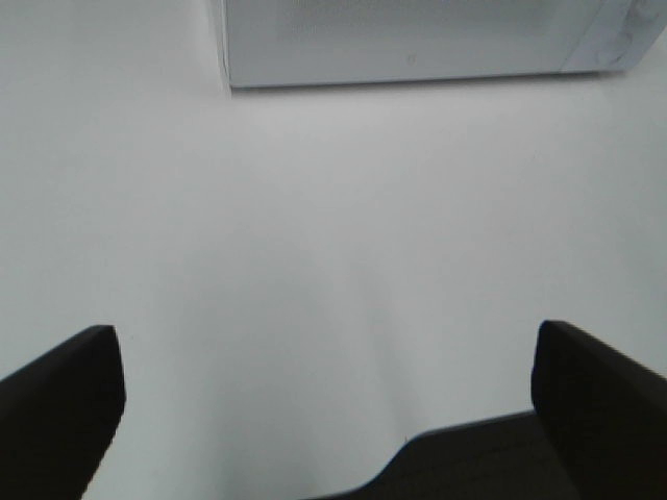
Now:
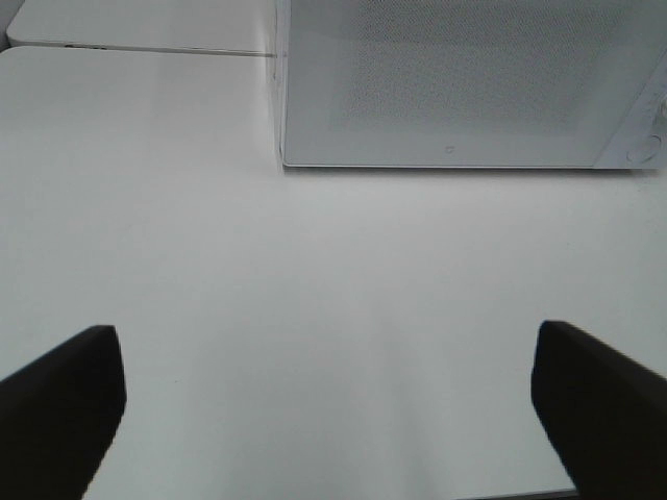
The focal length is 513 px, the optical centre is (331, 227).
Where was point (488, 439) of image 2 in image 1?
[460, 362]
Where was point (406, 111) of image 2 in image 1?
[364, 18]
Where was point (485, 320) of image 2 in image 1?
[454, 243]
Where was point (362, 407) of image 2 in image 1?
[333, 343]
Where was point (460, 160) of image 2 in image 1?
[423, 71]
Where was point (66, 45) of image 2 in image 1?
out of view
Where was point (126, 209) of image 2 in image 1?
[55, 147]
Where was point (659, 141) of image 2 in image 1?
[629, 38]
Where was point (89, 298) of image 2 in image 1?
[25, 251]
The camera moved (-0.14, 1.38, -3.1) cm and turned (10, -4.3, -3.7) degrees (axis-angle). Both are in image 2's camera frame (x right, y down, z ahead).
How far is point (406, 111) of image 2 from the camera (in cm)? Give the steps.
Match in image 1: (364, 18)
Lens distortion: small
Corrected for the turn = (364, 18) rotated by (-10, 4.3, 3.7) degrees = (410, 119)
Disparity in y = 119 - 111 = 8 px, too small to triangulate
Depth by eye: about 47.2 cm
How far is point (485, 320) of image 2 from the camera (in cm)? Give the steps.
Match in image 1: (454, 243)
Lens distortion: small
Corrected for the turn = (454, 243) rotated by (-10, 4.3, 3.7) degrees = (495, 345)
Disparity in y = 345 - 320 = 25 px
Pixels from centre = 345 - 227 = 118 px
Depth = (focal length * move down - pixels from centre * move ahead) / disparity = (513 * 1.38 - 118 * (-3.1)) / 25 = (707.94 - (-365.8)) / 25 = 1073.74 / 25 = 42.9 cm
